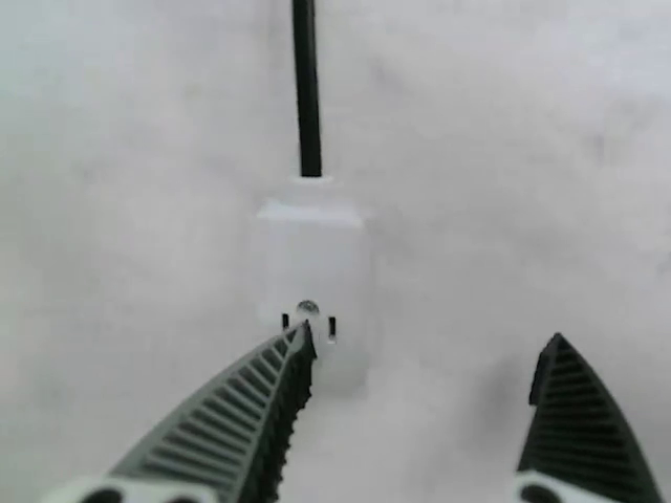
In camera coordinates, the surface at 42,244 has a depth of 0.14 metres.
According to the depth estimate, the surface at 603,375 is 0.14 metres from the camera.
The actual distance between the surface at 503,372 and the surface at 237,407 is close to 0.08 metres.
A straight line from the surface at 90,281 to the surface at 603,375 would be 0.15 metres long.
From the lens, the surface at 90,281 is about 0.14 metres away.
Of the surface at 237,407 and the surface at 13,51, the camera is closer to the surface at 237,407.
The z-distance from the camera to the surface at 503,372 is 0.14 metres.
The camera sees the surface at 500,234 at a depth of 0.13 metres.
